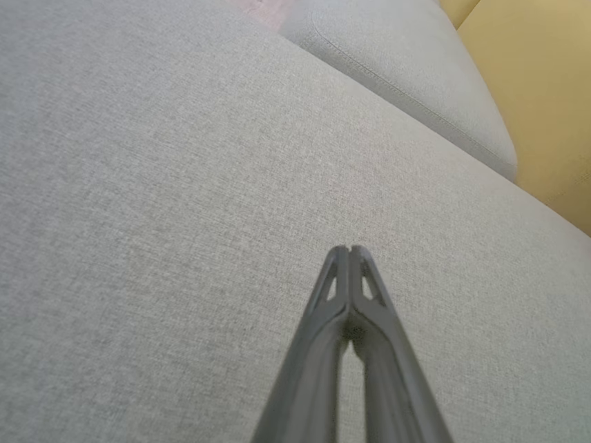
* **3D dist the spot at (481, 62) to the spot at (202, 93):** 1.174 metres
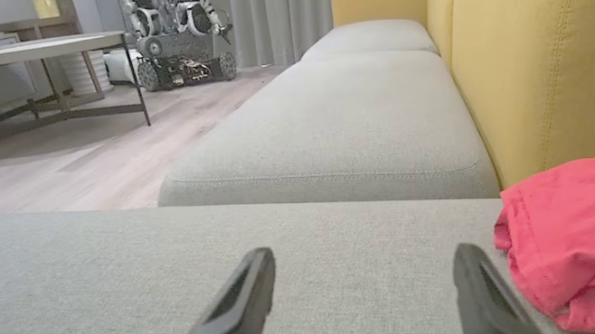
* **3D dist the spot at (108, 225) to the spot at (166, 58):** 3.120 metres
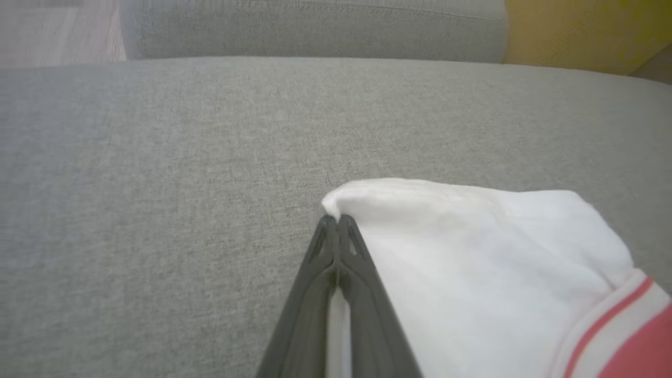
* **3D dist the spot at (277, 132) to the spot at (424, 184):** 0.079 metres
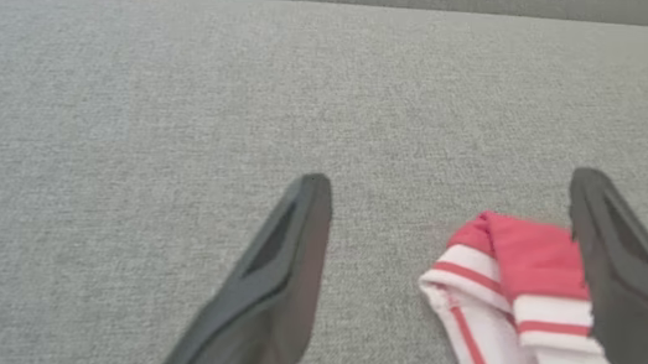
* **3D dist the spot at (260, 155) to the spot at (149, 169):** 0.040 metres
